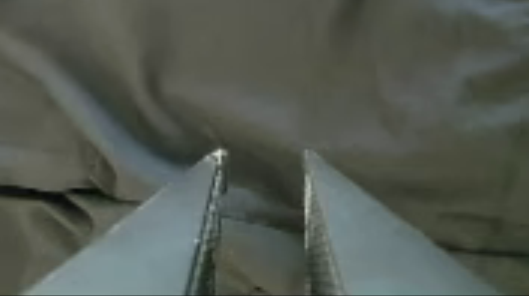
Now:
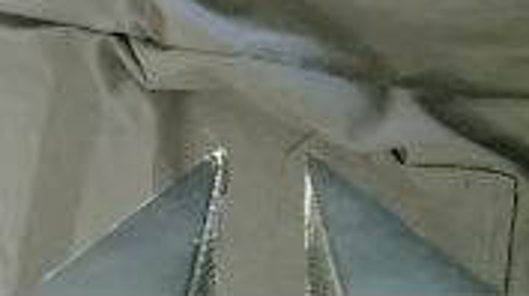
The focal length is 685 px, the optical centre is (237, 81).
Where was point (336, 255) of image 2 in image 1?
on the gripper
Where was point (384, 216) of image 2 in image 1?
on the gripper
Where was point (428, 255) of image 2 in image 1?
on the gripper
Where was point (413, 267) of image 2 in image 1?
on the gripper
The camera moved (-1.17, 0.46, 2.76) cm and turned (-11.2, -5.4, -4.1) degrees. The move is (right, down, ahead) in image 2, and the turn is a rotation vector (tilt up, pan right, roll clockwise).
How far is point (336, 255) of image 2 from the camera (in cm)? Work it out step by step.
In image 1: it moves with the camera, so can't triangulate
Depth by eye ≈ 12.6 cm
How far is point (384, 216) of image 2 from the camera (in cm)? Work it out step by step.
In image 1: it moves with the camera, so can't triangulate
Depth by eye ≈ 12.6 cm
